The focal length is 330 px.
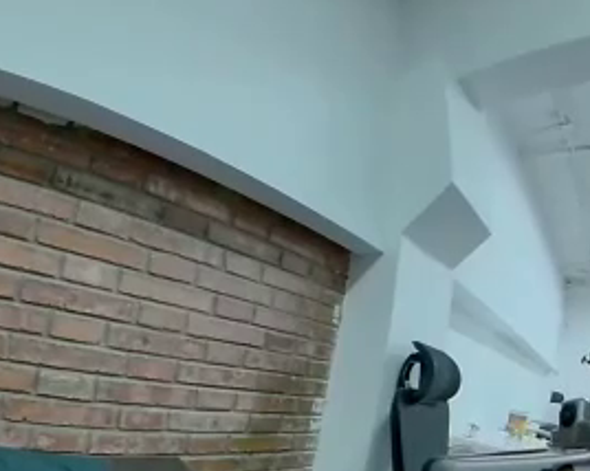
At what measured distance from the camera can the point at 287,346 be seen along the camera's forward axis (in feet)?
2.971

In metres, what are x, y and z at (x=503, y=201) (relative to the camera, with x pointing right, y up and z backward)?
(1.439, 0.288, -2.240)

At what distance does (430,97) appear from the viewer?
3.692 feet

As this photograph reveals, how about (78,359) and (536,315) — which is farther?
(536,315)

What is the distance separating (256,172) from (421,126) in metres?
0.657

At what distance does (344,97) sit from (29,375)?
108.9 cm

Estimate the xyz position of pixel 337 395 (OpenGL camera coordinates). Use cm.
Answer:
(14.8, -49.3, -96.5)

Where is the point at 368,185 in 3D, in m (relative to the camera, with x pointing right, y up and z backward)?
(0.225, 0.154, -1.053)

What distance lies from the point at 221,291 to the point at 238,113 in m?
0.414

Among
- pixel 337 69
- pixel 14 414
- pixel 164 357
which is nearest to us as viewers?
pixel 14 414

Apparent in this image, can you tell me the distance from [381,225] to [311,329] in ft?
1.304

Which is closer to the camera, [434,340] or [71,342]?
[71,342]

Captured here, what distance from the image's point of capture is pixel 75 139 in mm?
610

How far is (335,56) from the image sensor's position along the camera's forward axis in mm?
1042

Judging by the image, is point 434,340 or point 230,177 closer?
point 230,177

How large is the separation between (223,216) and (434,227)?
0.673 meters

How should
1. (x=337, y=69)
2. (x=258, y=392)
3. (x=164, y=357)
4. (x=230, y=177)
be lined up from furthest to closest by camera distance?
(x=337, y=69) → (x=258, y=392) → (x=230, y=177) → (x=164, y=357)

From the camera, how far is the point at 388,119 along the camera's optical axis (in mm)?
1211

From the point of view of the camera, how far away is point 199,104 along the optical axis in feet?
2.210

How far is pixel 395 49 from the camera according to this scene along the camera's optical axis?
4.330 ft

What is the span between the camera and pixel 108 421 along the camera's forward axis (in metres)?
0.539

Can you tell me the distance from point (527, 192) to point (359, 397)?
2985 mm

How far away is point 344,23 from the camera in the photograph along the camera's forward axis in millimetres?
1112
